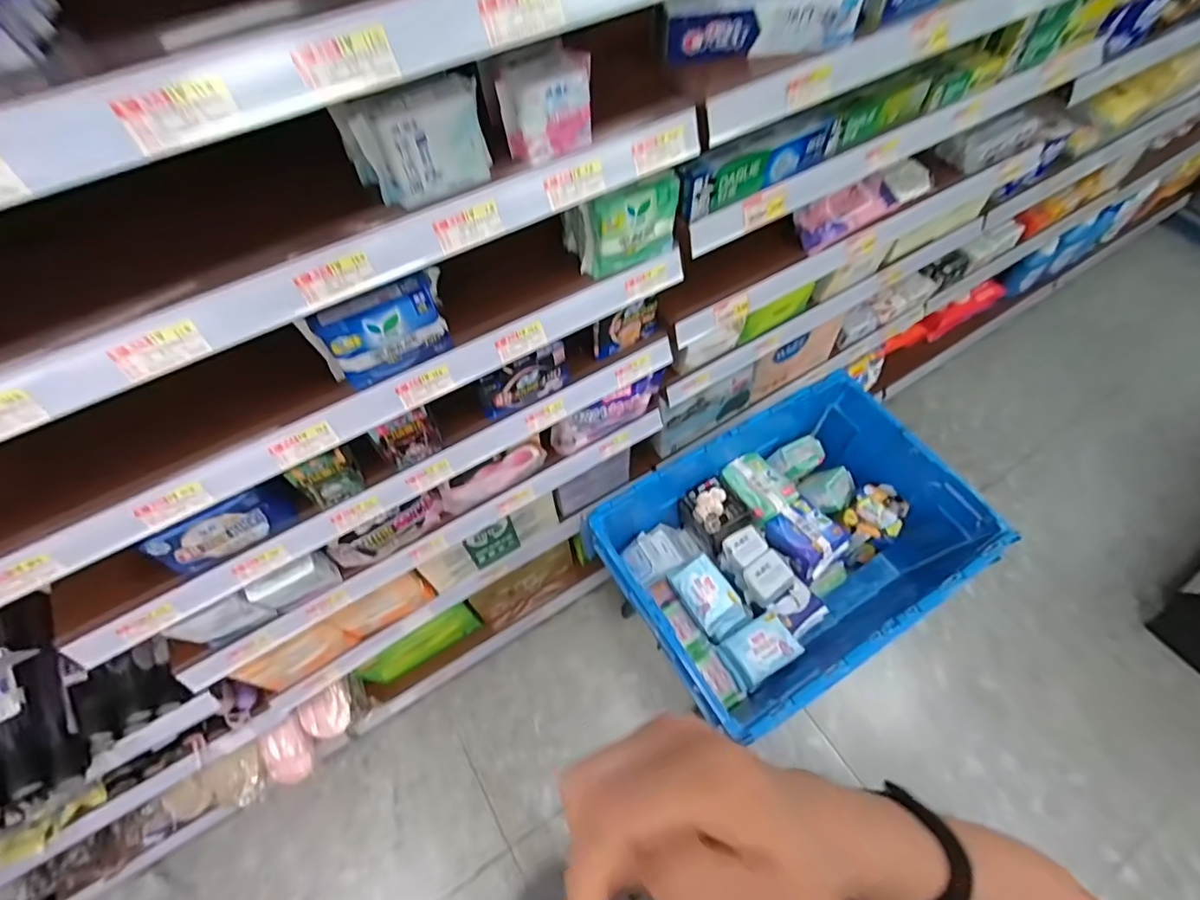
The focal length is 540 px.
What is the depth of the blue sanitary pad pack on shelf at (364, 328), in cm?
57.5
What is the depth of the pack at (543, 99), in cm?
50.9
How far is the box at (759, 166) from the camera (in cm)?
71.6
